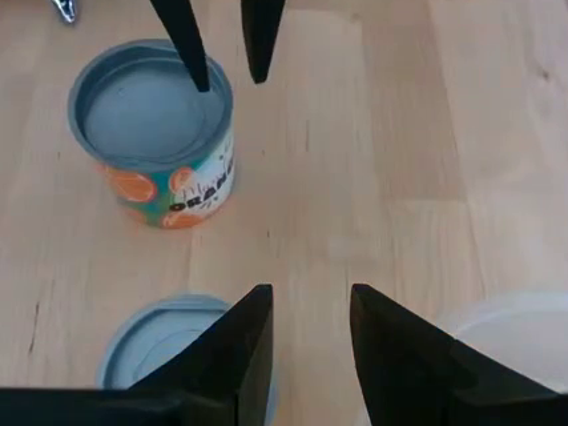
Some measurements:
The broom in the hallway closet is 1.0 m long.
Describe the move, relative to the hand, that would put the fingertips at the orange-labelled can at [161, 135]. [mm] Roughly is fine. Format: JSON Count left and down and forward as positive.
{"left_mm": 53, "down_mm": -31, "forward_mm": 77}
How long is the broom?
1.0 m
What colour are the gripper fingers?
The gripper fingers are black.
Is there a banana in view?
No, there isn't.
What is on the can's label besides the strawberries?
The label shows orange slices, not strawberries.
